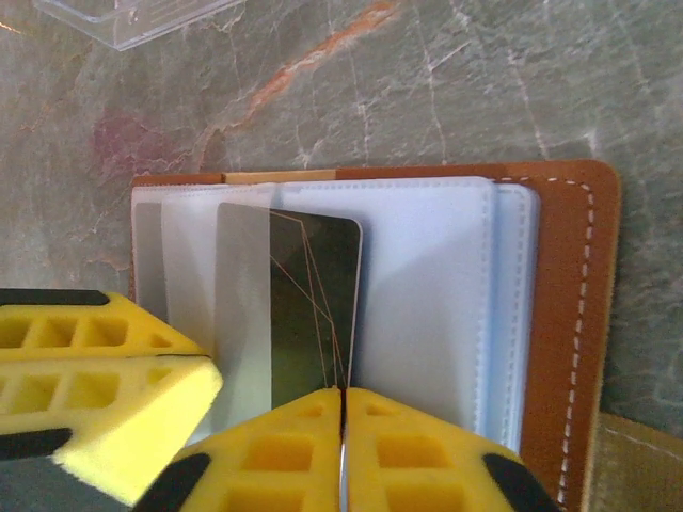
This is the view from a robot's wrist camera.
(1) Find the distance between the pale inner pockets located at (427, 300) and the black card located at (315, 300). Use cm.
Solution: Around 2.8cm.
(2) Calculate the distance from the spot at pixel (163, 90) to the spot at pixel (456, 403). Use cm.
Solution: Around 14.9cm.
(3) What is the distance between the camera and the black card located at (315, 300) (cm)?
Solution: Around 9.8cm.
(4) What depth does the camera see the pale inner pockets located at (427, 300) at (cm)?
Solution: Around 8.2cm.
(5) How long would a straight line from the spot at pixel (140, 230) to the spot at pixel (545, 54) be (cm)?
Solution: Around 13.7cm.
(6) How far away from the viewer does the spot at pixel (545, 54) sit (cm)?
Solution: Around 7.4cm.
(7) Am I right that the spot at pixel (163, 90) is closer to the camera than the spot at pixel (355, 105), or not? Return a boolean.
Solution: False
